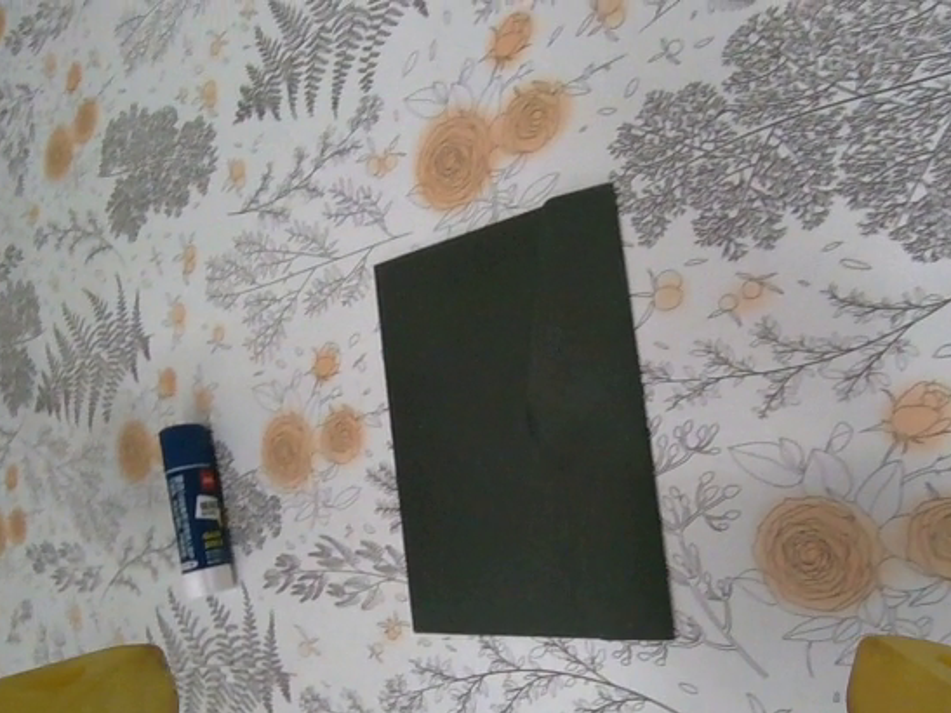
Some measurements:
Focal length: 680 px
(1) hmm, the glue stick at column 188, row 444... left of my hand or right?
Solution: left
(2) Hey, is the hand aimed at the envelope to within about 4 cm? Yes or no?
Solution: no
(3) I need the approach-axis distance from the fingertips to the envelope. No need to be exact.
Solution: 18 cm
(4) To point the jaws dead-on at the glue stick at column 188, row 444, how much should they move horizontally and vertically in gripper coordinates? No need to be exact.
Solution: 18 cm left / 10 cm down
